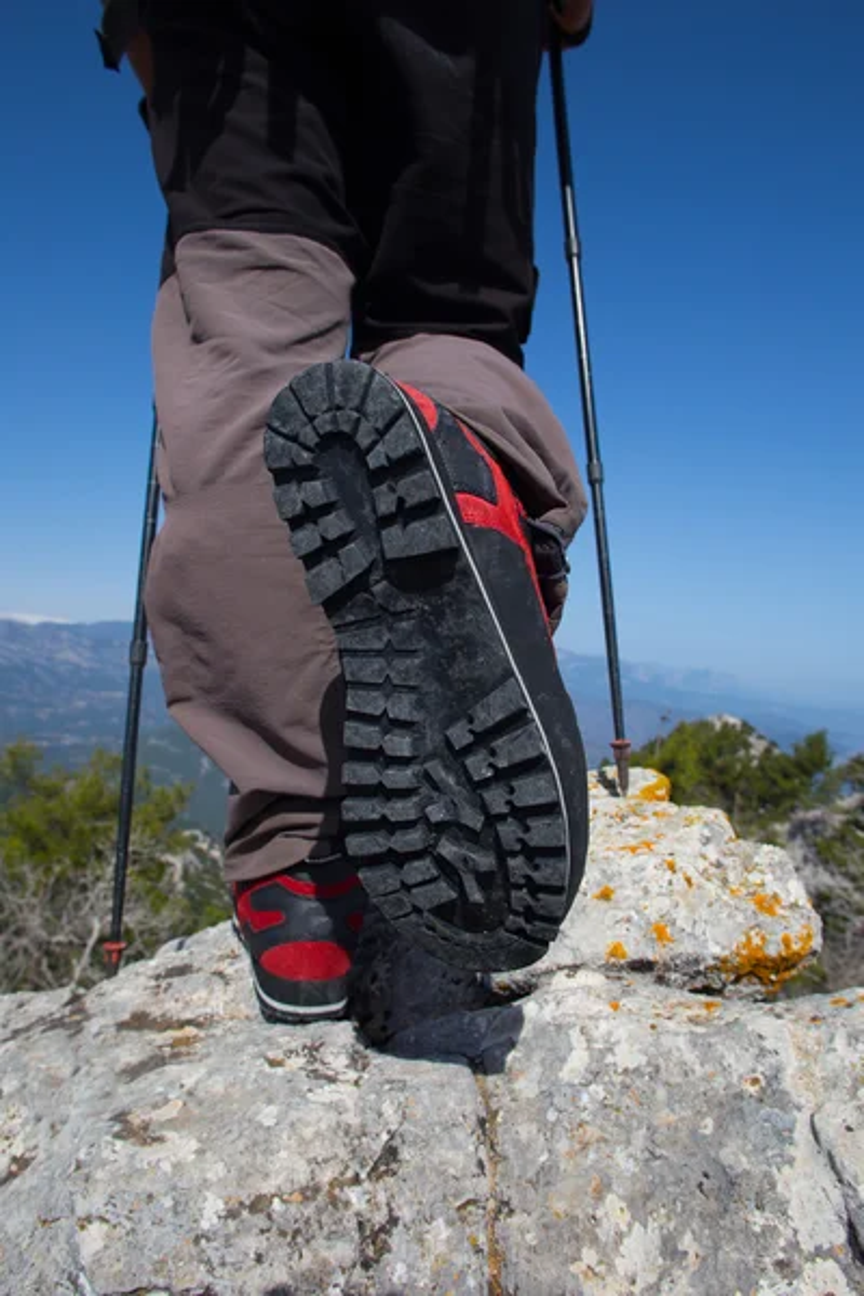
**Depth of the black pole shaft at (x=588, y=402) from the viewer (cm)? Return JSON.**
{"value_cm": 141}

